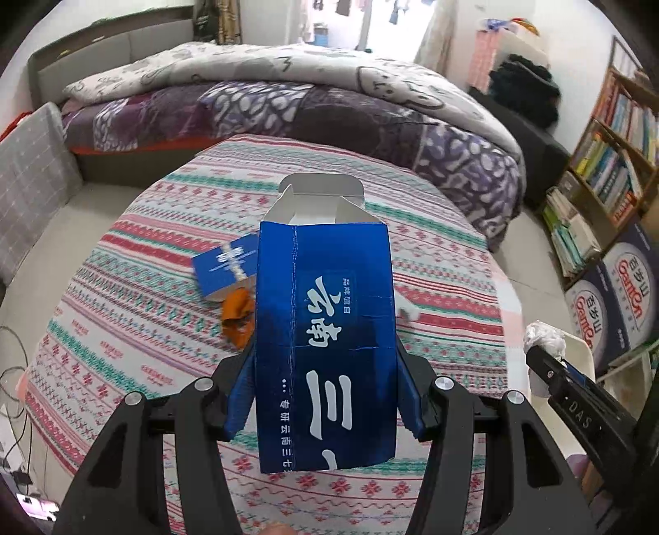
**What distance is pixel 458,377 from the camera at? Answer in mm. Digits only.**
228

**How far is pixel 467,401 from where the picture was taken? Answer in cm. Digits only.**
6.5

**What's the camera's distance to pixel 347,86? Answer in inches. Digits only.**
18.4

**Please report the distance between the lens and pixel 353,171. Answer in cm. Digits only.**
40.8

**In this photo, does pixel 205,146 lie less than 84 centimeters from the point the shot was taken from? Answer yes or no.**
Yes.

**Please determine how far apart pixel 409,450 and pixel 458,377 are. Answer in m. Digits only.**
0.094

